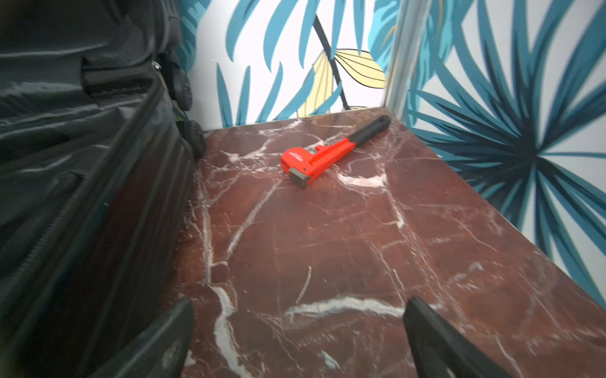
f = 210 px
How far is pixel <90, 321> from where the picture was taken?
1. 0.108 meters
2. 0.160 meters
1.

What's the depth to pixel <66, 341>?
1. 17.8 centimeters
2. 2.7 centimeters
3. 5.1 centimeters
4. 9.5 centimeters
4.

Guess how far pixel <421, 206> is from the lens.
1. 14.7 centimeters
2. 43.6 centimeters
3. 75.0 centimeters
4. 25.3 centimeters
4.

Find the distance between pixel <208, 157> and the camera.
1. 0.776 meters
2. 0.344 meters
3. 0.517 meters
2.

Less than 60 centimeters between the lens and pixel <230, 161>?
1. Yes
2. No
1.

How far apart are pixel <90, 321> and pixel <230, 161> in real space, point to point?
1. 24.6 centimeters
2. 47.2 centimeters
1.

